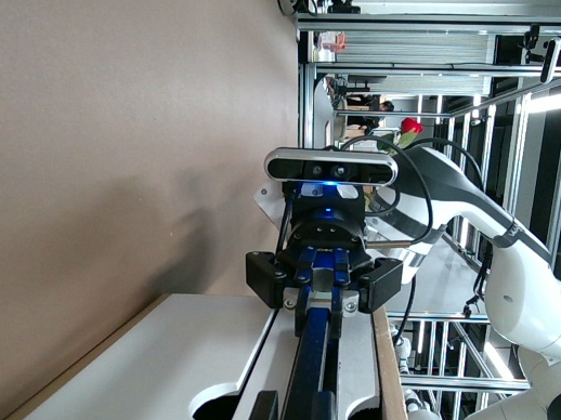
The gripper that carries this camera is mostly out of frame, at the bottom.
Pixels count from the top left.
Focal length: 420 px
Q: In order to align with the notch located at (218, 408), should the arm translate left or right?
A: Left.
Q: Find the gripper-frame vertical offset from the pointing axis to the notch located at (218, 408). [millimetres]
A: You'd move 29 millimetres down.
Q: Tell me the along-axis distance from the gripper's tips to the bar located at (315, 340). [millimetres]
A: About 55 millimetres along the axis.
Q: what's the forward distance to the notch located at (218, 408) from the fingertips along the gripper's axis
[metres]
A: About 0.069 metres.
